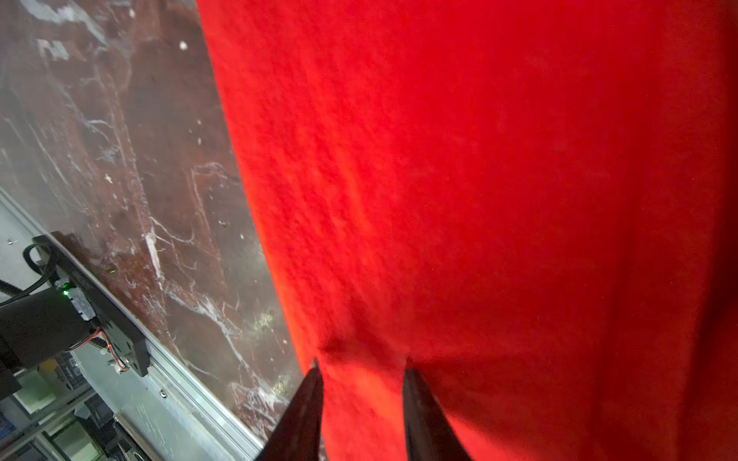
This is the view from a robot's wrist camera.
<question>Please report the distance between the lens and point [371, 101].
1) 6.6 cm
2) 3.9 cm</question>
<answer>1) 6.6 cm</answer>
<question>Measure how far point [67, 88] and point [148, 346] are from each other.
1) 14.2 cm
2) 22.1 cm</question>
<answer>2) 22.1 cm</answer>
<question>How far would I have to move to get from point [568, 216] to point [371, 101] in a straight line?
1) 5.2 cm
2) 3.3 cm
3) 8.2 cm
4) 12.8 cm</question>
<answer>1) 5.2 cm</answer>
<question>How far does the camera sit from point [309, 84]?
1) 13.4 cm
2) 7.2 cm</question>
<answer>2) 7.2 cm</answer>
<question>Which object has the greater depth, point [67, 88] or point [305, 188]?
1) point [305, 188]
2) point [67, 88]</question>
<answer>2) point [67, 88]</answer>
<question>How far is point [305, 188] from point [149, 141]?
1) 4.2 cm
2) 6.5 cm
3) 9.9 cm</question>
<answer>3) 9.9 cm</answer>
